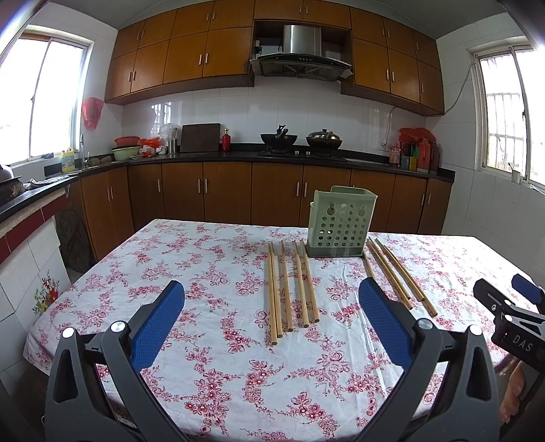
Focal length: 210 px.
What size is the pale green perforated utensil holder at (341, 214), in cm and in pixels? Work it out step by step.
Physical size ≈ 15.3 cm
Edges: (338, 257), (344, 186)
Apparent size = √((344 − 338)² + (257 − 186)²) = 71 px
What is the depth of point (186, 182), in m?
1.530
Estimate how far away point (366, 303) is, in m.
0.100
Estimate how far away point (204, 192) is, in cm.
155.8
